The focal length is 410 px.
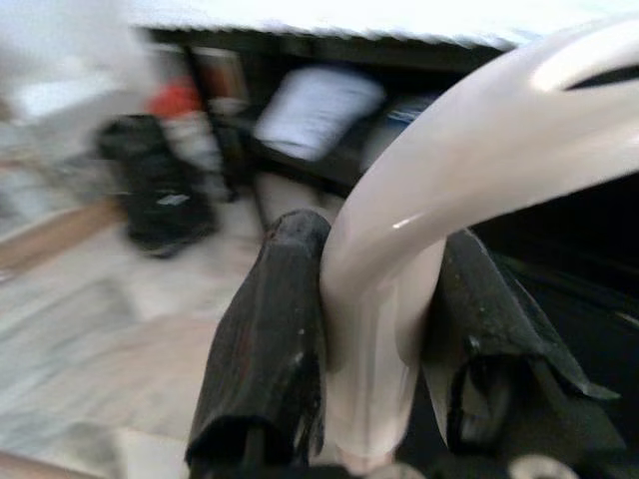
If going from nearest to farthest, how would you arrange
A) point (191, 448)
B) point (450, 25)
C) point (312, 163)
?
point (191, 448), point (450, 25), point (312, 163)

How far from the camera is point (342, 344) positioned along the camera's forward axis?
0.071 metres

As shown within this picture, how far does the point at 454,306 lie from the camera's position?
62 mm

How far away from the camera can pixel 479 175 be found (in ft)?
0.220

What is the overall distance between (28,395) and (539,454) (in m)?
1.213

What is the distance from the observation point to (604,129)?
0.060 meters

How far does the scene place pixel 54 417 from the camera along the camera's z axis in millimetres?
913

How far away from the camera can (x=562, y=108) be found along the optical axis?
0.206 feet

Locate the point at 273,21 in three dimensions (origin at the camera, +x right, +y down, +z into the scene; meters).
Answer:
(-0.097, -0.433, 0.824)

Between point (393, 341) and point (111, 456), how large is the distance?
98.4 centimetres

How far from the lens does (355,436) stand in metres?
0.090

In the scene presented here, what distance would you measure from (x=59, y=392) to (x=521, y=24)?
1.182m

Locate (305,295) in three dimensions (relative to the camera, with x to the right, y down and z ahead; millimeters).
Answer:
(-2, 9, 62)

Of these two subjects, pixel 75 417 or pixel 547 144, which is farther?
pixel 75 417

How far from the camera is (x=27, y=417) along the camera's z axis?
0.921 m

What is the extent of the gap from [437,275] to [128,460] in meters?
0.973

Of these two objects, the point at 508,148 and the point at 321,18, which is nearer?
the point at 508,148

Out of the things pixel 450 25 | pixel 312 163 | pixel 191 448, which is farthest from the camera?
pixel 312 163

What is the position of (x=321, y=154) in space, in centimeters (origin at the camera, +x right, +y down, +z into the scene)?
(0.3, -16.2, 82.3)

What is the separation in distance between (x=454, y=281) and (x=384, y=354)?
1.9 cm

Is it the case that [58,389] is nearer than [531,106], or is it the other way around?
[531,106]

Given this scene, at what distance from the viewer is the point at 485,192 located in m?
0.067
